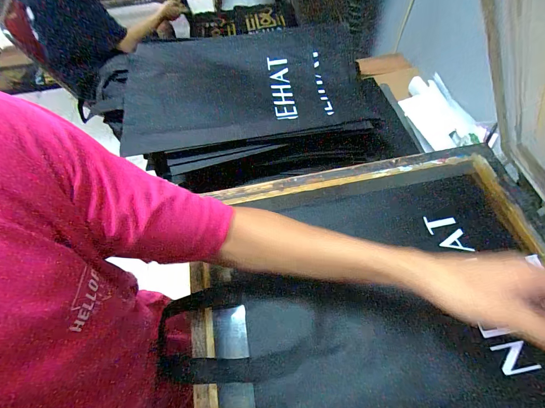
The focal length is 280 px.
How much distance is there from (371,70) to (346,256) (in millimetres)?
811

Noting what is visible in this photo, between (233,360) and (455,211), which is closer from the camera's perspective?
(233,360)

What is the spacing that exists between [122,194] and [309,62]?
64.2cm

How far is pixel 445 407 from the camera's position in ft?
1.168

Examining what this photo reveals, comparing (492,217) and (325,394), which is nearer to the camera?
(325,394)

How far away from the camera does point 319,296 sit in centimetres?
42.6

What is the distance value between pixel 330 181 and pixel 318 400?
0.351 m

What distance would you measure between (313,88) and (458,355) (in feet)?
2.066

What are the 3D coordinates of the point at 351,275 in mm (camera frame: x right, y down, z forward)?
(85, 78, 300)

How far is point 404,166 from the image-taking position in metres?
0.537

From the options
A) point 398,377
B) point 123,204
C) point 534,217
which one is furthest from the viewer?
point 534,217

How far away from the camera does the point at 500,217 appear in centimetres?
46.2

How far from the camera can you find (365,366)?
1.245 feet

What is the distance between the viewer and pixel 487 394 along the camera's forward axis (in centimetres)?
35.5

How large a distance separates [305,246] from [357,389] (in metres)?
0.224

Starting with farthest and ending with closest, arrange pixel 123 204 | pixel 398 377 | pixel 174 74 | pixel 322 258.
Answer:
pixel 174 74, pixel 398 377, pixel 322 258, pixel 123 204

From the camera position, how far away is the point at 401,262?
10.71 inches

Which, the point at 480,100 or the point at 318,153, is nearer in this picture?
the point at 318,153

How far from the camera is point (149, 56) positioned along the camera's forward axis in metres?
0.687

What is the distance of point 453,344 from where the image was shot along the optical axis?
38.0 centimetres

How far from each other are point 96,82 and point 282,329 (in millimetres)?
656

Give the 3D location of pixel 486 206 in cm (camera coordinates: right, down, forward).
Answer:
(36.8, 0.4, 47.6)

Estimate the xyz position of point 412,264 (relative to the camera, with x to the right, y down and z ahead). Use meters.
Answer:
(0.135, 0.059, 0.269)
